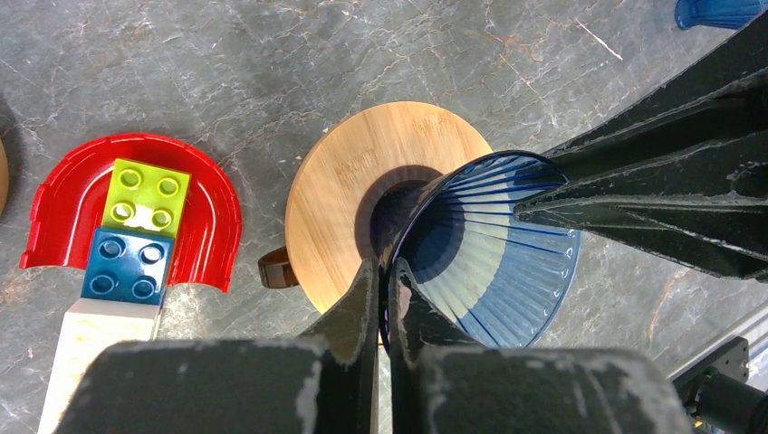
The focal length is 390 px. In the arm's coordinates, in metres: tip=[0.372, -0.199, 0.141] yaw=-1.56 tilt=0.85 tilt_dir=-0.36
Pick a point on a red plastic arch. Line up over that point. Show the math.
Red plastic arch: at (71, 198)
Where the gripper would land: (355, 250)
Offset right in the image ≈ -0.127 m
Offset up in the image ≈ 0.024 m
Image right, in the arm's axes = (cos(yaw), sin(yaw)) = (cos(-1.56), sin(-1.56)) = (0.011, -1.000)
Image up, in the arm's axes = (-sin(yaw), cos(yaw)) = (1.000, 0.011)
Move = offset right * image right + offset up * image up = -0.127 * (0.011, -1.000) + 0.024 * (1.000, 0.011) = (0.023, 0.127) m
Goal = tip + move = (0.372, -0.199) + (0.023, 0.127) = (0.395, -0.072) m
Distance to move = sqrt(0.023^2 + 0.127^2) = 0.129 m
Lined up before moving (within 0.02 m)? 0.129 >= 0.02, so no
